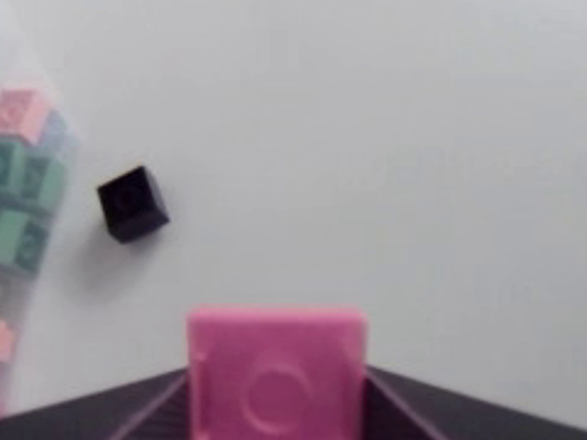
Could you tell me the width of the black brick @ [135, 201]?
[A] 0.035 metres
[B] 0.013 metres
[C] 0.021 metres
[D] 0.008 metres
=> A
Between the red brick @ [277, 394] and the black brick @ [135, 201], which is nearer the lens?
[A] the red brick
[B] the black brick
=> A
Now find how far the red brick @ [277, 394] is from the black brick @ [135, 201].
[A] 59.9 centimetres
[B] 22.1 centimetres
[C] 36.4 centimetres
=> B
